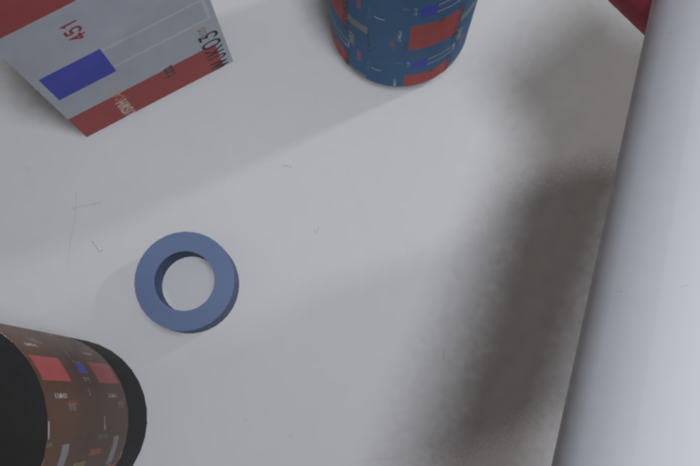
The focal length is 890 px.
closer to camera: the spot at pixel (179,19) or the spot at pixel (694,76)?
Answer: the spot at pixel (694,76)
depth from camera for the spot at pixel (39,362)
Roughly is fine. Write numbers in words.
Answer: thirty-four centimetres
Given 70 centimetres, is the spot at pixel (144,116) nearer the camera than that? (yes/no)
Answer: yes
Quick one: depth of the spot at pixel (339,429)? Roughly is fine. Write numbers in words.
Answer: forty-eight centimetres
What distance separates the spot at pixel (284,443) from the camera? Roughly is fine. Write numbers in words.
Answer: forty-seven centimetres
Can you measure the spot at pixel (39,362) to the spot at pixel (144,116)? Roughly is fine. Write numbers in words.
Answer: twenty centimetres
